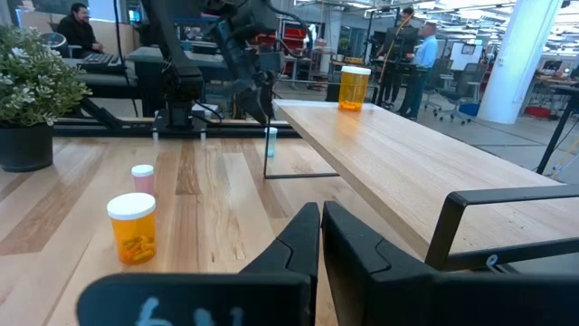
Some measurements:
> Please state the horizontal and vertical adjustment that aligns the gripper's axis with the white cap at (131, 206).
The sideways and vertical offset from the gripper's axis to the white cap at (131, 206) is 0.18 meters left and 0.09 meters down.
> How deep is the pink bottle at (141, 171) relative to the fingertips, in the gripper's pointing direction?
Close to 0.27 meters.
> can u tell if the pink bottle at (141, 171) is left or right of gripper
Left, judging by the image.
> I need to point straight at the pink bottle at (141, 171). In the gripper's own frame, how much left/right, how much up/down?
The gripper should go 0.21 meters left and 0.09 meters down.
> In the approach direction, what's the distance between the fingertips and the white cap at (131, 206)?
Roughly 0.17 meters ahead of the tips.
